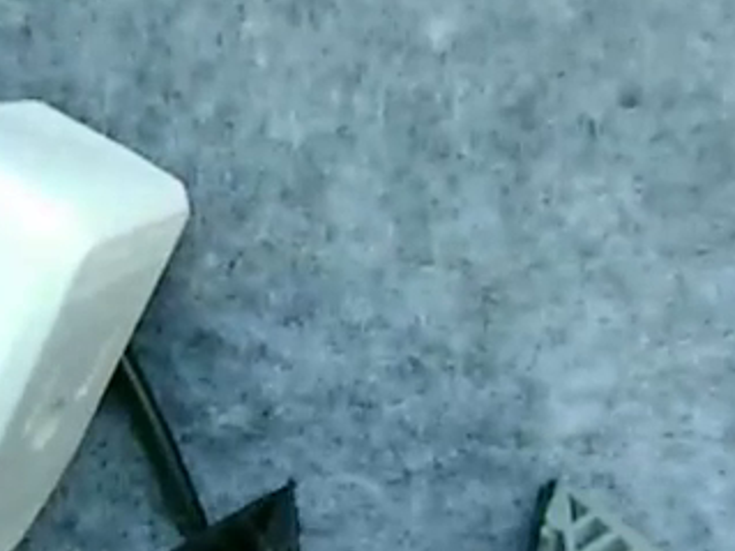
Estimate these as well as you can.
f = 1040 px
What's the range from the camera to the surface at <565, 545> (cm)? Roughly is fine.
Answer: approximately 10 centimetres
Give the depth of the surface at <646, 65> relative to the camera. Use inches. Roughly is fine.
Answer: approximately 5 inches
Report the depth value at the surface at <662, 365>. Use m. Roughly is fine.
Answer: approximately 0.12 metres
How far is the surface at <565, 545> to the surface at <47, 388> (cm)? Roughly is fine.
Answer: approximately 5 centimetres
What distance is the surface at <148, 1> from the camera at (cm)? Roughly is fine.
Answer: approximately 12 centimetres
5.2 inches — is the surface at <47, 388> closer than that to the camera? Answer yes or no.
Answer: yes
